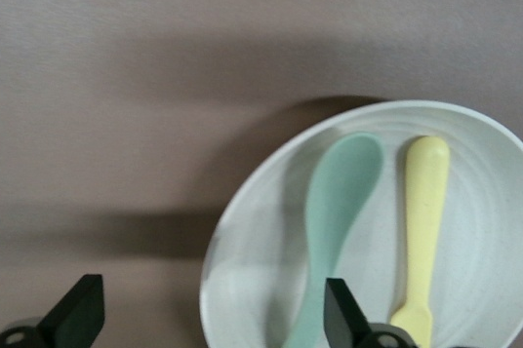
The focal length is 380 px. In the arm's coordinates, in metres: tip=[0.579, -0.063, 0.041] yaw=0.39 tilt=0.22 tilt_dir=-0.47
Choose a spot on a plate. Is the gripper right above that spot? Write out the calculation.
Plate: at (490, 274)
Going straight down, the gripper lands at: (210, 271)
Offset right in the image ≈ 0.175 m
Offset up in the image ≈ -0.031 m
Image right, in the arm's axes = (cos(yaw), sin(yaw)) = (cos(0.39), sin(0.39)) = (0.925, 0.380)
Image up, in the arm's axes = (-sin(yaw), cos(yaw)) = (-0.380, 0.925)
Move = offset right × image right + offset up × image up = 0.175 × (0.925, 0.380) + (-0.031) × (-0.380, 0.925) = (0.174, 0.038) m
New position = tip + move = (0.579, -0.063) + (0.174, 0.038) = (0.753, -0.025) m
Distance to move = √(0.174² + 0.038²) = 0.178 m
Lined up (within 0.02 m)? 0.178 ≥ 0.02, so no
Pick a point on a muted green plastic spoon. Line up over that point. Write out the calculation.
Muted green plastic spoon: at (346, 174)
Going straight down, the gripper lands at: (210, 271)
Offset right in the image ≈ 0.069 m
Offset up in the image ≈ 0.045 m
Image right, in the arm's axes = (cos(yaw), sin(yaw)) = (cos(0.39), sin(0.39)) = (0.925, 0.380)
Image up, in the arm's axes = (-sin(yaw), cos(yaw)) = (-0.380, 0.925)
Move = offset right × image right + offset up × image up = 0.069 × (0.925, 0.380) + 0.045 × (-0.380, 0.925) = (0.047, 0.068) m
New position = tip + move = (0.579, -0.063) + (0.047, 0.068) = (0.626, 0.005) m
Distance to move = √(0.047² + 0.068²) = 0.083 m
Lined up to begin with (within 0.02 m)? 0.083 ≥ 0.02, so no
